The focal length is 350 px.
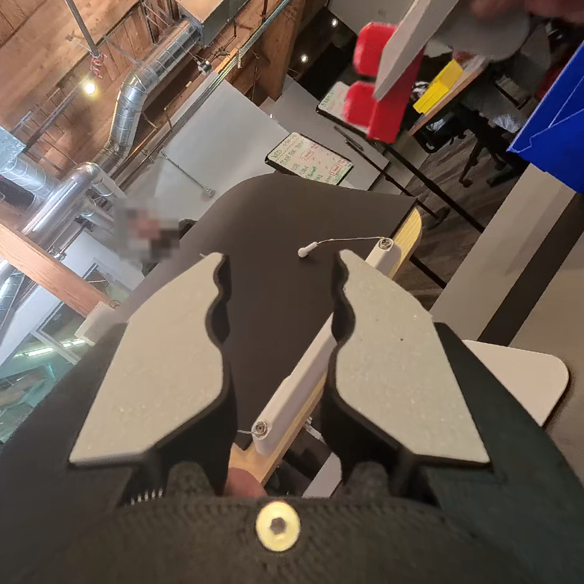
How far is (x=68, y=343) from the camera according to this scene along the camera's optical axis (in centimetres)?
392.2

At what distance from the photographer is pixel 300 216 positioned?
0.41m

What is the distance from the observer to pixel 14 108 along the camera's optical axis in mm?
2463

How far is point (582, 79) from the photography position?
0.45 metres

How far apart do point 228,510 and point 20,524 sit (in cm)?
3.2

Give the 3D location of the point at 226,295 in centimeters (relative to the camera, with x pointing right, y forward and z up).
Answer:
(-2.3, 11.9, -0.1)

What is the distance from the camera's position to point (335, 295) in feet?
0.43

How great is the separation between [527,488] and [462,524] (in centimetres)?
1.4

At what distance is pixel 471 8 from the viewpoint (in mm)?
176

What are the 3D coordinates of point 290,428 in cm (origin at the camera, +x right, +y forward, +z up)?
(-0.2, 27.7, -10.7)

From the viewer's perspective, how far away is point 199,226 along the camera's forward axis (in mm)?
536

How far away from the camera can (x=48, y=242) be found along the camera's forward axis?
2769 mm

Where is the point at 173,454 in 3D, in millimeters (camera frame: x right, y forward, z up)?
(-22, 64, -30)

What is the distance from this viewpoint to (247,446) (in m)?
0.28
